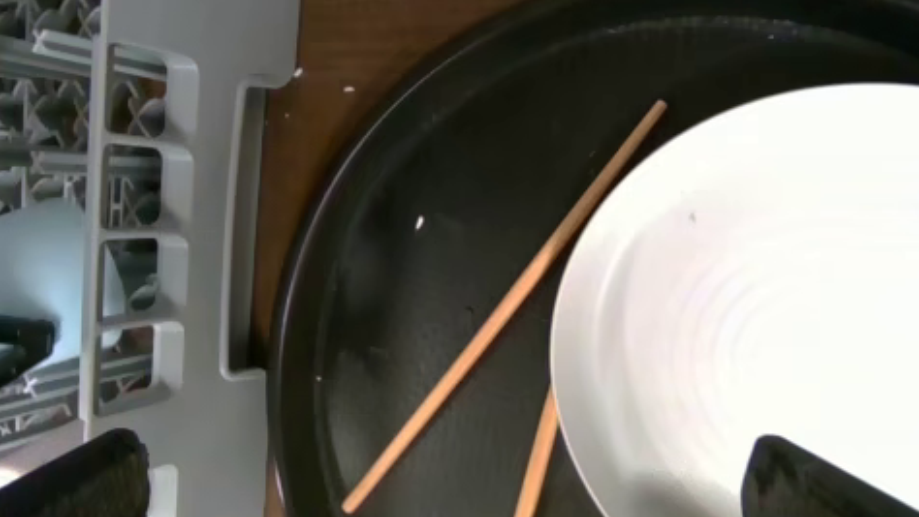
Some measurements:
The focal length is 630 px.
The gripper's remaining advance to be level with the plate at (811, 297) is 11.8 centimetres.
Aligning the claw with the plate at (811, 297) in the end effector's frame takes 12.8 centimetres right and 3.9 centimetres down.
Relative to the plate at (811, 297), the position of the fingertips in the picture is lower.
